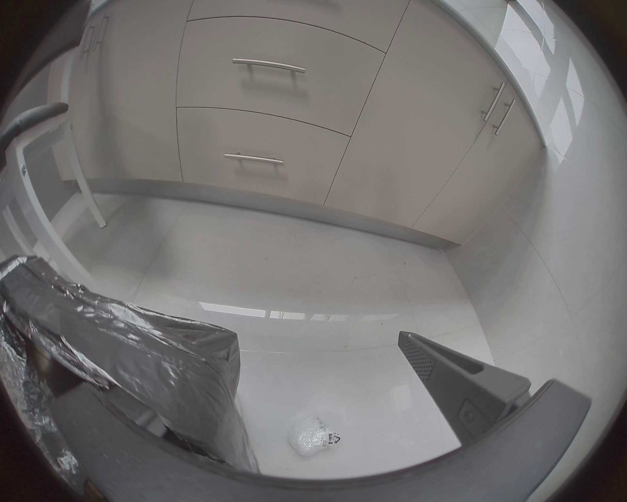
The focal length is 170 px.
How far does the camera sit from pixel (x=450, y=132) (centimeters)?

33.0 cm.

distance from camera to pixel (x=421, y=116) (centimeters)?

31.0 cm.

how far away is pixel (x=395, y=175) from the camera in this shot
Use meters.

0.446 m.

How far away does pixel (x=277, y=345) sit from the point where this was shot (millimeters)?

333 mm.

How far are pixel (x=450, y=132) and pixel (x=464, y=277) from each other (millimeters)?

725 mm.

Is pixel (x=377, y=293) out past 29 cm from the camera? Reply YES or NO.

YES.

